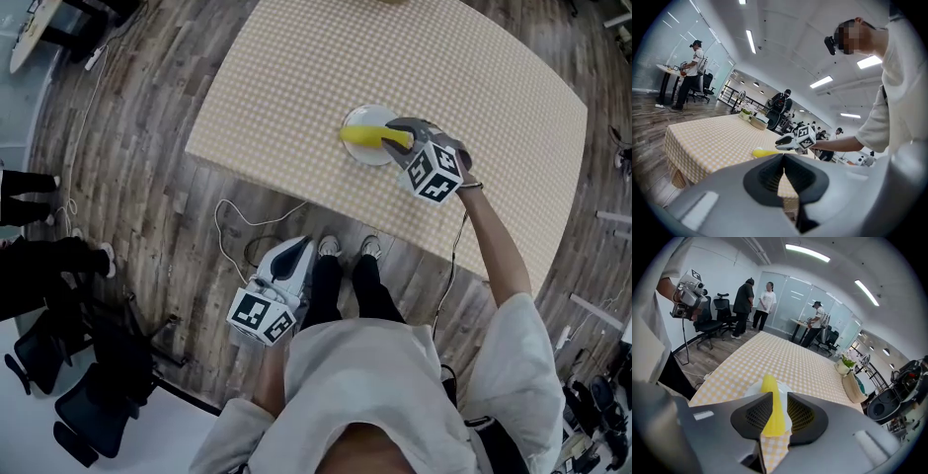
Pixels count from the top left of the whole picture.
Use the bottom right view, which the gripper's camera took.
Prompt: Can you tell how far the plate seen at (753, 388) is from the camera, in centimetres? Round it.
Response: Roughly 18 cm

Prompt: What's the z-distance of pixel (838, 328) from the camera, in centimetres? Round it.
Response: Roughly 260 cm

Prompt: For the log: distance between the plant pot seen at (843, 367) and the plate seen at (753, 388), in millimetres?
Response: Roughly 580 mm

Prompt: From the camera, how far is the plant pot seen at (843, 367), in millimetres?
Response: Roughly 404 mm

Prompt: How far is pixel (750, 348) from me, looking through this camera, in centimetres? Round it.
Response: Roughly 32 cm

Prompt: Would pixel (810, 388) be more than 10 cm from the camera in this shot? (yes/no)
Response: Yes

